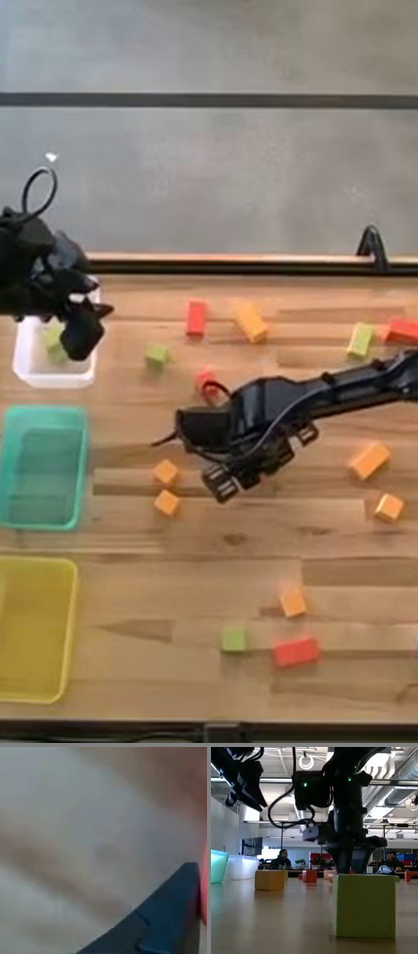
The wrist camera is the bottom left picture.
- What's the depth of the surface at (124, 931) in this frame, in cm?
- about 7.0 centimeters
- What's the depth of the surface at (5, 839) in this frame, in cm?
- about 12.9 centimeters
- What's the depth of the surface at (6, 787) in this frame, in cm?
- about 12.1 centimeters
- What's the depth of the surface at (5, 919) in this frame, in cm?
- about 14.4 centimeters
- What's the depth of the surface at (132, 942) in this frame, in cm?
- about 6.6 centimeters
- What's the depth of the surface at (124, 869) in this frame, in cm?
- about 12.3 centimeters
